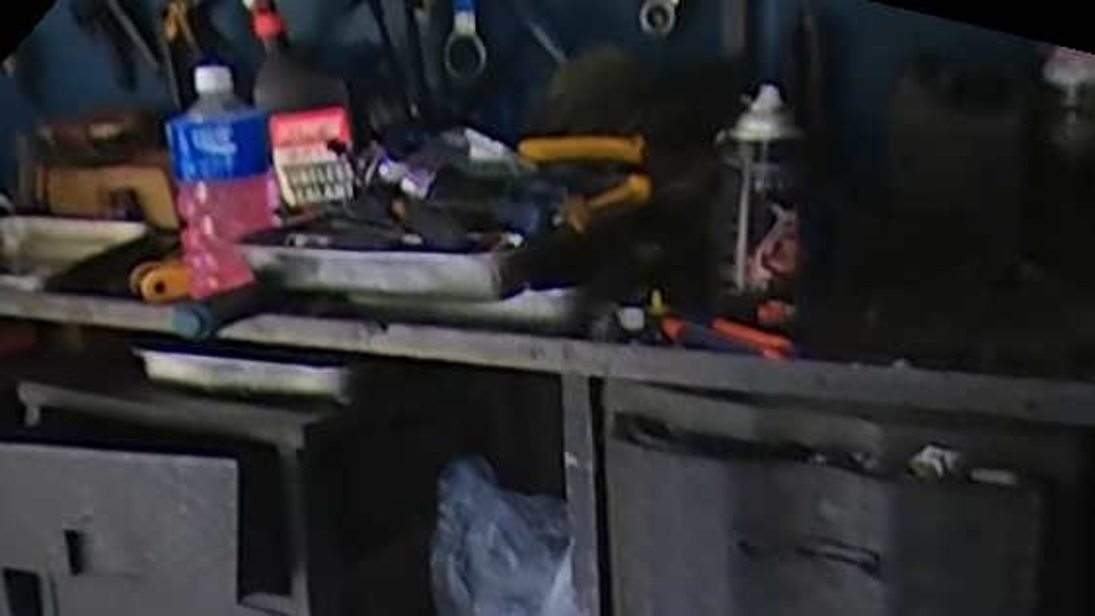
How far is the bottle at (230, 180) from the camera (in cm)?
104.6
